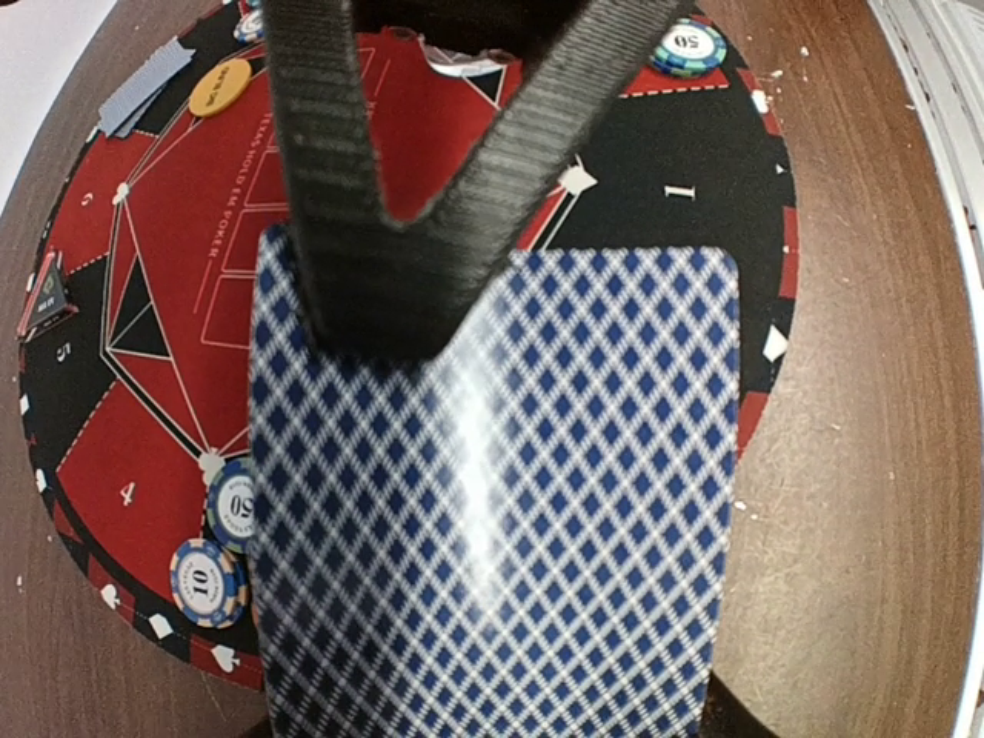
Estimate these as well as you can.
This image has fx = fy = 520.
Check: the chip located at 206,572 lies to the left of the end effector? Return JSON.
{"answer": true}
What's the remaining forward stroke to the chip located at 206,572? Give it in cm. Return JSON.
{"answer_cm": 7.5}
